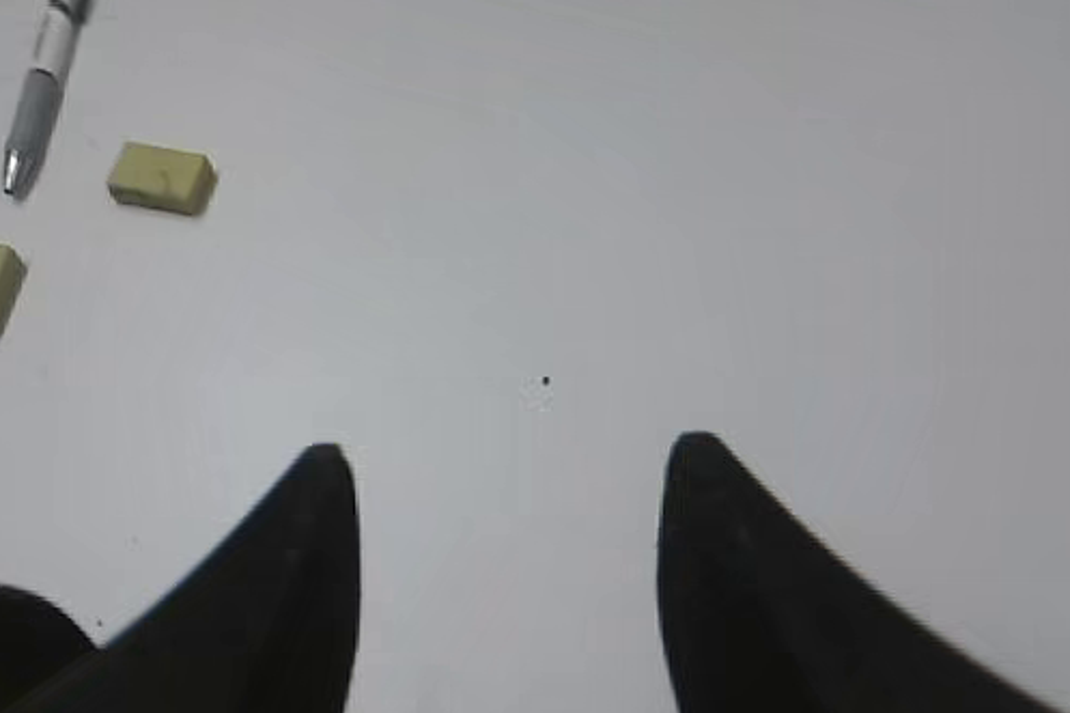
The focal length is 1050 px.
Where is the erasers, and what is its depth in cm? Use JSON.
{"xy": [164, 177], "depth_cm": 38.5}
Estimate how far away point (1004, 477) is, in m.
0.339
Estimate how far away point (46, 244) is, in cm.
38.3
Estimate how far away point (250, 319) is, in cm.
36.8
